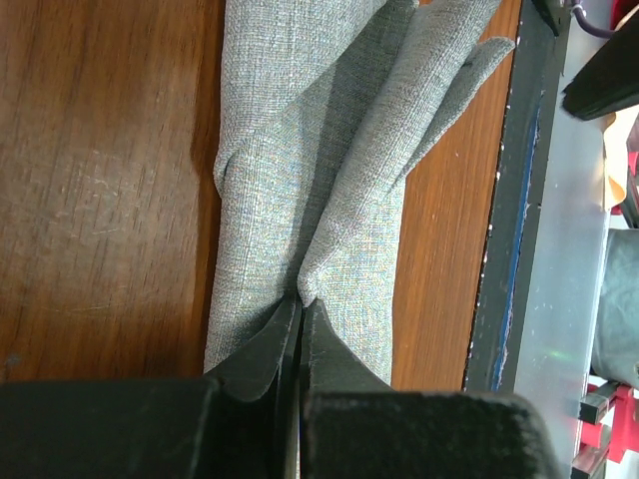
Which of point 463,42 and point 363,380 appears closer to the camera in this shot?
point 363,380

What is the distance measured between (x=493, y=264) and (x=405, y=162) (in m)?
0.222

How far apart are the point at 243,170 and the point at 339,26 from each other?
0.188 feet

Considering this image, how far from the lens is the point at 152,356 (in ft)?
0.381

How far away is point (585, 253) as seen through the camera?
0.562m

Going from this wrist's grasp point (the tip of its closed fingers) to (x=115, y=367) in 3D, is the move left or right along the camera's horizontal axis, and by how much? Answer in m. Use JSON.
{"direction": "left", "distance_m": 0.051}

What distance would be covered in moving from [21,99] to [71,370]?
0.068 meters

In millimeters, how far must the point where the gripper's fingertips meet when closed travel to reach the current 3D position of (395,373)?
101

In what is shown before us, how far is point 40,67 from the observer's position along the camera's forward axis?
0.090 meters

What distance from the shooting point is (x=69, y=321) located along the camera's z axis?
9.9 centimetres

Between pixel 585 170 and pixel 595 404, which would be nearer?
pixel 585 170

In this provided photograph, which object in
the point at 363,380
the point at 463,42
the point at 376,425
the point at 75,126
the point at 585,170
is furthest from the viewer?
the point at 585,170

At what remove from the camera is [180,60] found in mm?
114

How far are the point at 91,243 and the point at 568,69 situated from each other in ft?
1.639

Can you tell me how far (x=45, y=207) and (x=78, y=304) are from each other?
0.026m

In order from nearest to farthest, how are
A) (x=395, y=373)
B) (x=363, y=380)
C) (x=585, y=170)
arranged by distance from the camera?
1. (x=363, y=380)
2. (x=395, y=373)
3. (x=585, y=170)

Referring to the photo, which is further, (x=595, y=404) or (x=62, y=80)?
(x=595, y=404)

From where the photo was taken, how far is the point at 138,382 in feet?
0.111

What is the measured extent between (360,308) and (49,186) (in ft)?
0.371

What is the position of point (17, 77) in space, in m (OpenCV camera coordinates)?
(-0.070, -0.038, 0.088)

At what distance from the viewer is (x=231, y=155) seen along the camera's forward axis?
11.8 cm

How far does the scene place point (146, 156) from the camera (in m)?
0.110

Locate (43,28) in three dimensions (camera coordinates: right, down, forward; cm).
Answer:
(-6.6, -5.0, 9.0)

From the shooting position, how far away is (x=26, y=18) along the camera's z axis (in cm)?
8.8

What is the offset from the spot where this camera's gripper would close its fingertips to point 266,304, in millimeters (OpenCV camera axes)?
(-12, -3, -16)

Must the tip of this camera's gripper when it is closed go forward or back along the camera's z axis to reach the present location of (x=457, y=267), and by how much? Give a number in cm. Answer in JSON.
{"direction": "forward", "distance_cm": 12.3}

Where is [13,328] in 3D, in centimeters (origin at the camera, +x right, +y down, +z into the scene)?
(-7.4, 2.0, 9.1)
